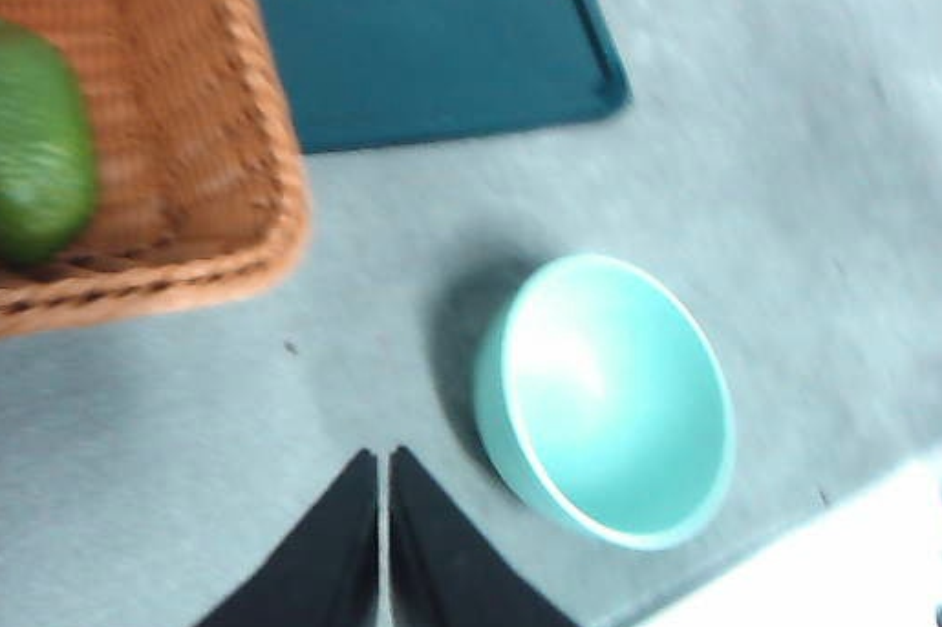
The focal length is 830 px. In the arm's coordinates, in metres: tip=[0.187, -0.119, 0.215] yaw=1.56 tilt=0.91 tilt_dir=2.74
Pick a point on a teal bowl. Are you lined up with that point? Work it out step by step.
Teal bowl: at (604, 395)
Spot straight below the gripper: (135, 597)
Gap right in the image ≈ 0.215 m
Gap up in the image ≈ 0.101 m
Image right, in the arm's axes = (cos(yaw), sin(yaw)) = (cos(1.56), sin(1.56)) = (0.011, 1.000)
Image up, in the arm's axes = (-sin(yaw), cos(yaw)) = (-1.000, 0.011)
Move = gap right × image right + gap up × image up = 0.215 × (0.011, 1.000) + 0.101 × (-1.000, 0.011) = (-0.099, 0.216) m
New position = tip + move = (0.187, -0.119) + (-0.099, 0.216) = (0.088, 0.097) m
Distance to move = √((-0.099)² + 0.216²) = 0.238 m
Lined up (within 0.02 m)? 0.238 ≥ 0.02, so no
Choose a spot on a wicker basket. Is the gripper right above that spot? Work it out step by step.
Wicker basket: at (216, 108)
Spot straight below the gripper: (135, 597)
Gap right in the image ≈ -0.002 m
Gap up in the image ≈ 0.168 m
Image right, in the arm's axes = (cos(yaw), sin(yaw)) = (cos(1.56), sin(1.56)) = (0.011, 1.000)
Image up, in the arm's axes = (-sin(yaw), cos(yaw)) = (-1.000, 0.011)
Move = gap right × image right + gap up × image up = -0.002 × (0.011, 1.000) + 0.168 × (-1.000, 0.011) = (-0.168, 0.000) m
New position = tip + move = (0.187, -0.119) + (-0.168, 0.000) = (0.019, -0.119) m
Distance to move = √((-0.168)² + 0.000²) = 0.168 m
Lined up (within 0.02 m)? 0.168 ≥ 0.02, so no
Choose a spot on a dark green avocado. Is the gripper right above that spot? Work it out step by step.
Dark green avocado: at (8, 139)
Spot straight below the gripper: (135, 597)
Gap right in the image ≈ -0.066 m
Gap up in the image ≈ 0.121 m
Image right, in the arm's axes = (cos(yaw), sin(yaw)) = (cos(1.56), sin(1.56)) = (0.011, 1.000)
Image up, in the arm's axes = (-sin(yaw), cos(yaw)) = (-1.000, 0.011)
Move = gap right × image right + gap up × image up = -0.066 × (0.011, 1.000) + 0.121 × (-1.000, 0.011) = (-0.122, -0.065) m
New position = tip + move = (0.187, -0.119) + (-0.122, -0.065) = (0.065, -0.184) m
Distance to move = √((-0.122)² + (-0.065)²) = 0.138 m
Lined up (within 0.02 m)? 0.138 ≥ 0.02, so no
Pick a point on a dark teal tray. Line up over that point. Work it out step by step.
Dark teal tray: at (406, 0)
Spot straight below the gripper: (135, 597)
Gap right in the image ≈ 0.101 m
Gap up in the image ≈ 0.298 m
Image right, in the arm's axes = (cos(yaw), sin(yaw)) = (cos(1.56), sin(1.56)) = (0.011, 1.000)
Image up, in the arm's axes = (-sin(yaw), cos(yaw)) = (-1.000, 0.011)
Move = gap right × image right + gap up × image up = 0.101 × (0.011, 1.000) + 0.298 × (-1.000, 0.011) = (-0.297, 0.104) m
New position = tip + move = (0.187, -0.119) + (-0.297, 0.104) = (-0.110, -0.015) m
Distance to move = √((-0.297)² + 0.104²) = 0.315 m
Lined up before the move (within 0.02 m)? 0.315 ≥ 0.02, so no
